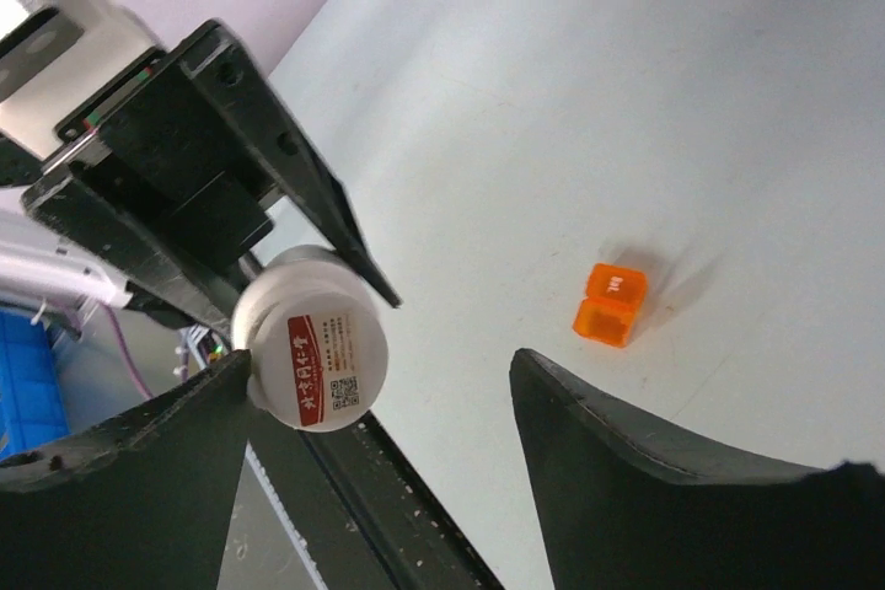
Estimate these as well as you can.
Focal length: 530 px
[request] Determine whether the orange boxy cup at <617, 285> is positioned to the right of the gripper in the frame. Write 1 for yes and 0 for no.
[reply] 1
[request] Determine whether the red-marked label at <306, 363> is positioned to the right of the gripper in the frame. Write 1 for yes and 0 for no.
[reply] 0
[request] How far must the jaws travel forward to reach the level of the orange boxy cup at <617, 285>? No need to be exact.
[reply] 0.18 metres
